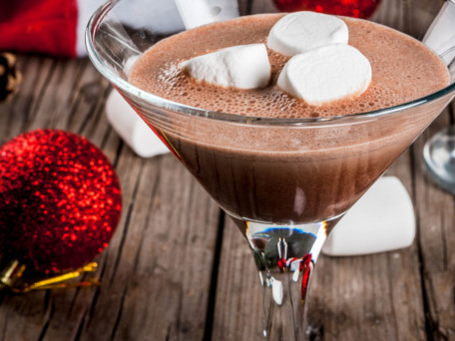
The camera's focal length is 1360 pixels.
The camera sees the red glitter ornament at pixel <49, 200> at a depth of 408 mm.
The camera sees the white marshmallow on table at pixel <375, 222> at a depth of 430 mm.
The camera sees the marshmallow at pixel <325, 74> at a depth of 338 mm.
The camera sees pixel <30, 34> at a depth of 537 mm.
The camera sees pixel <342, 5> at a depth of 377 mm.
The camera sees pixel <270, 106> at a depth of 336 mm.
